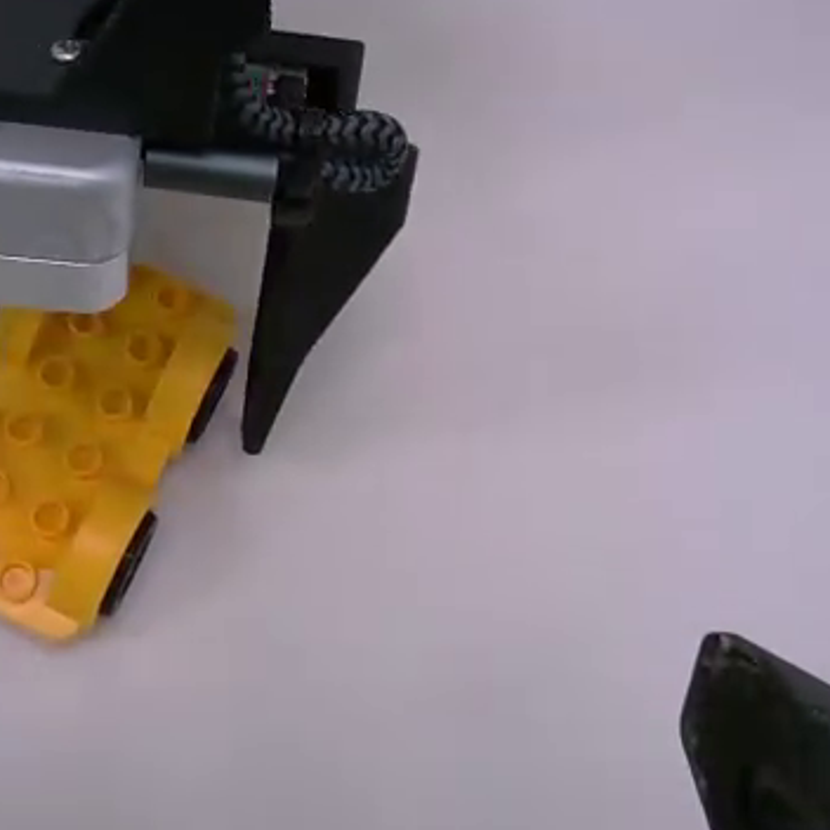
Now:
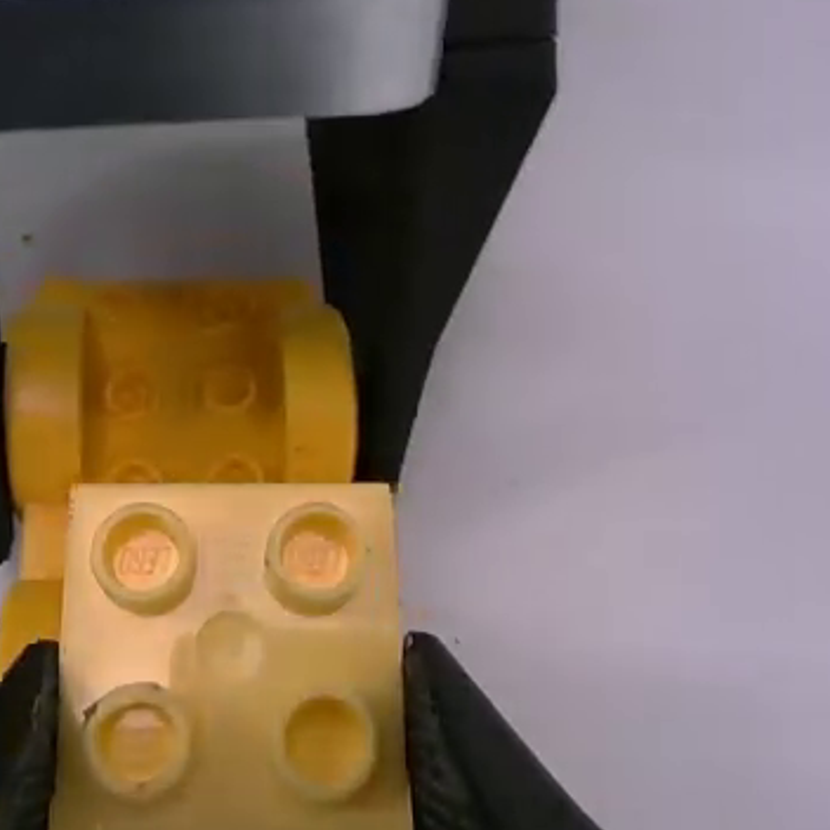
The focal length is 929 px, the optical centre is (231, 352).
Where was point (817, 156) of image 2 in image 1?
hidden
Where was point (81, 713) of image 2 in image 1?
moved
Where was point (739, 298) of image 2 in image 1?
hidden
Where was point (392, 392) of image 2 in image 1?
moved
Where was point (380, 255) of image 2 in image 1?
moved
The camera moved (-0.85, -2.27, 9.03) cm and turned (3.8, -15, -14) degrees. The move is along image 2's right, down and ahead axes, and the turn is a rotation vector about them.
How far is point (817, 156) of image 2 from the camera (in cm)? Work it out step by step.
Same point in image 1: hidden, so can't triangulate
Depth by eye ≈ 20.7 cm
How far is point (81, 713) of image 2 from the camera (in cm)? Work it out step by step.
Same point in image 1: it moved, so can't triangulate
Depth by eye ≈ 8.5 cm
